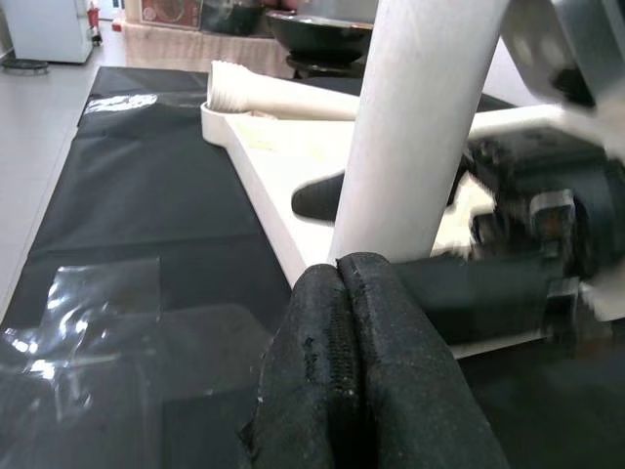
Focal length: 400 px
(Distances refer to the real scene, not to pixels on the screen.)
How far apart, point to point, are point (109, 442) and point (67, 235)?
Answer:
From point (109, 442) to point (67, 235) it is 6.1 inches.
Tell me the distance from the camera to point (67, 235).
Answer:
Measured from the camera, point (67, 235) is 10.1 inches away.
What's the camera depth reading for point (349, 19)?
Answer:
From where the picture was taken, point (349, 19) is about 37.7 inches away.
depth from camera for point (381, 264)
Answer:
The estimated depth of point (381, 264) from the camera is 3.4 inches.
Checking: how far is point (259, 187) from my camera right now?
Answer:
Point (259, 187) appears at a camera distance of 11.3 inches.
